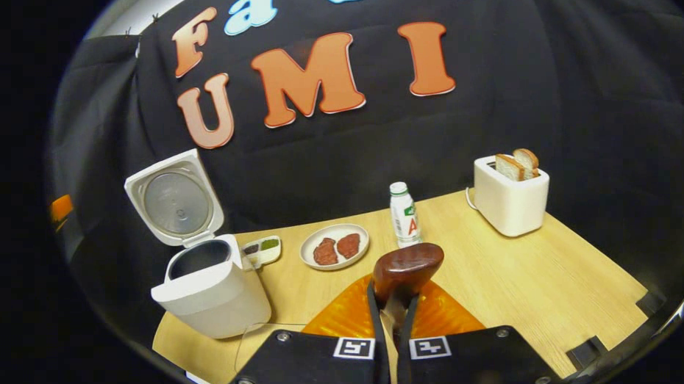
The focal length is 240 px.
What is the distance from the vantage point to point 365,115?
75.8cm

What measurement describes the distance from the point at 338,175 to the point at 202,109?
682 mm

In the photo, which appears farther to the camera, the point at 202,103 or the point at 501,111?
the point at 202,103

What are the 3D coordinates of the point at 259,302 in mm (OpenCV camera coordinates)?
(-177, 250, 405)

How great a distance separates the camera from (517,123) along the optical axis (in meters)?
0.674

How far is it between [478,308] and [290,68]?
92.8 cm

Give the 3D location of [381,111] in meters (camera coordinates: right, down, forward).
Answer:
(0.126, -0.308, 0.742)

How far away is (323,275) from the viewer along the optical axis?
55.8 centimetres

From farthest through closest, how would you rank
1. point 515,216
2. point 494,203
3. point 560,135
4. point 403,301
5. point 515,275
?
1. point 560,135
2. point 494,203
3. point 515,216
4. point 515,275
5. point 403,301

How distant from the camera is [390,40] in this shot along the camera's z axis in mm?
624

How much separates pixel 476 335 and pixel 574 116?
39.34 inches

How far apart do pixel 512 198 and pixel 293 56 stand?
32.66 inches

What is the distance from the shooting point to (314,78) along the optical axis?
0.720m

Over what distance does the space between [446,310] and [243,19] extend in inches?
43.10

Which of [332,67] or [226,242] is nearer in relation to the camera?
[226,242]

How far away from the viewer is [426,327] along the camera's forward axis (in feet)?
0.271

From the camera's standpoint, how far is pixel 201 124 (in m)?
0.863

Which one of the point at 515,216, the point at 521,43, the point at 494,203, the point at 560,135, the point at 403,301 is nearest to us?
the point at 403,301

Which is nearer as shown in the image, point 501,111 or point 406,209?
point 406,209

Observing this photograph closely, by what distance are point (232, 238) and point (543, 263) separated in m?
0.726

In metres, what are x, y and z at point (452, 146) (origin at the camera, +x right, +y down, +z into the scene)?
(0.393, -0.182, 0.761)

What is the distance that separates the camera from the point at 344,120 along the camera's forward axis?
0.776m

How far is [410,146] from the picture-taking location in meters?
0.784
